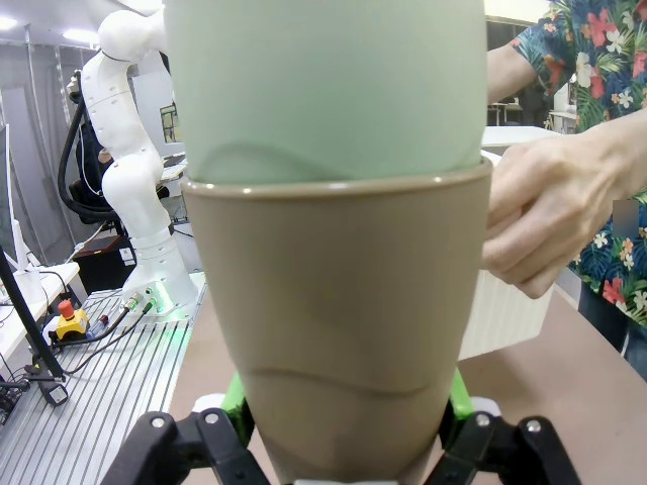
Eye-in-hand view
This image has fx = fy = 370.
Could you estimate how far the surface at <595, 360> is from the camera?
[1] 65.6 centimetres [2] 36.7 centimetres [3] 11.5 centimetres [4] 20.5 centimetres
2
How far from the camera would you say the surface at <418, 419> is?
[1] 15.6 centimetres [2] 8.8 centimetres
2
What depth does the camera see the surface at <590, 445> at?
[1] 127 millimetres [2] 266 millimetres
2
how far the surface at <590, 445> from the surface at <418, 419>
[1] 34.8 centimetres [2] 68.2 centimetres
1
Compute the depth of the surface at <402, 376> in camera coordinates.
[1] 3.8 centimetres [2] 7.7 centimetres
2
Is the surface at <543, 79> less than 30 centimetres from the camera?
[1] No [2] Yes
1
